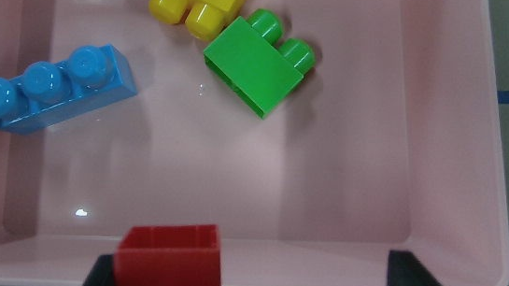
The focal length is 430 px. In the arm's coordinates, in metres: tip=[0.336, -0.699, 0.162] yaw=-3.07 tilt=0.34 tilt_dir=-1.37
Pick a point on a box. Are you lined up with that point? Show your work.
Box: pixel (379, 159)
Spot straight below the gripper: (248, 235)
Error right in the picture ≈ 0.098 m
Error up in the picture ≈ 0.053 m
Picture right, in the arm's axes = (cos(yaw), sin(yaw)) = (cos(-3.07), sin(-3.07)) = (-0.997, -0.072)
Picture up, in the arm's axes = (-sin(yaw), cos(yaw)) = (0.072, -0.997)
Move = error right · picture right + error up · picture up = 0.098 · (-0.997, -0.072) + 0.053 · (0.072, -0.997) = (-0.094, -0.060) m
Target = tip + move = (0.336, -0.699) + (-0.094, -0.060) = (0.242, -0.759) m
Length of the move = √((-0.094)² + (-0.060)²) = 0.112 m
Lined up (within 0.02 m)? 0.112 ≥ 0.02, so no
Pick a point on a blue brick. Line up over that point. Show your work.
Blue brick: pixel (89, 81)
Spot straight below the gripper: (248, 235)
Error right in the picture ≈ -0.101 m
Error up in the picture ≈ 0.100 m
Picture right, in the arm's axes = (cos(yaw), sin(yaw)) = (cos(-3.07), sin(-3.07)) = (-0.997, -0.072)
Picture up, in the arm's axes = (-sin(yaw), cos(yaw)) = (0.072, -0.997)
Move = error right · picture right + error up · picture up = -0.101 · (-0.997, -0.072) + 0.100 · (0.072, -0.997) = (0.108, -0.092) m
Target = tip + move = (0.336, -0.699) + (0.108, -0.092) = (0.444, -0.791) m
Length of the move = √(0.108² + (-0.092)²) = 0.142 m
Lined up before moving (within 0.02 m)? 0.142 ≥ 0.02, so no
